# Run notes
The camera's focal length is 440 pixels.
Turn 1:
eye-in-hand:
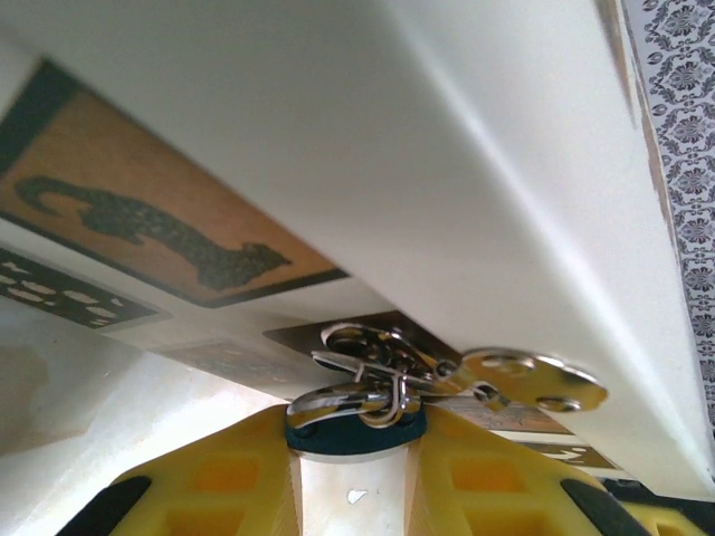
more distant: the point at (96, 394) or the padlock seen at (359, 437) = the point at (96, 394)
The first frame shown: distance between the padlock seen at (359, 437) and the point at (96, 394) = 7 cm
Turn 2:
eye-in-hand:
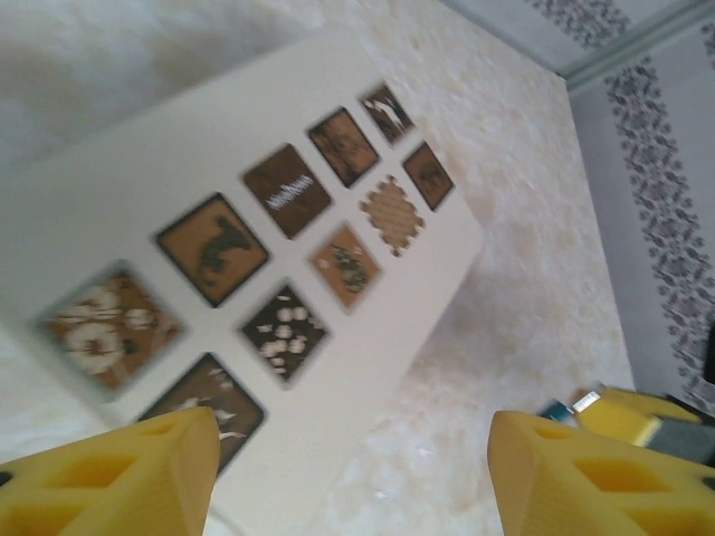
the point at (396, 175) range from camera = 27 cm
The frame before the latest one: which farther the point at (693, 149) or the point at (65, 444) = the point at (693, 149)
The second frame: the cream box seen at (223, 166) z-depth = 20 cm
